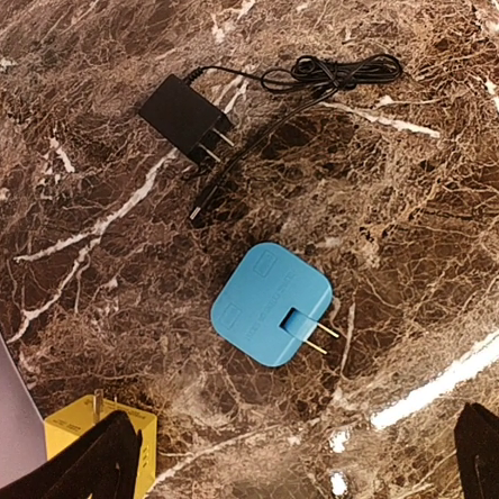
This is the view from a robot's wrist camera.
**If the arm must approach the blue square plug at (270, 307) from the side without crossing over the black adapter at (180, 114) in the image, should it come from the left or right?**
right

**In the picture, if the yellow plug at (80, 415) slid a little to the left, would the sideways gap between the yellow plug at (80, 415) and the blue square plug at (270, 307) widen?**
yes

**If the yellow plug at (80, 415) drifted to the left in the image, would it gain clearance from the black adapter at (180, 114)?**
yes

**Tearing strips off a print of this image starting at its top, which of the yellow plug at (80, 415) or the blue square plug at (270, 307) is torn away first?**
the blue square plug

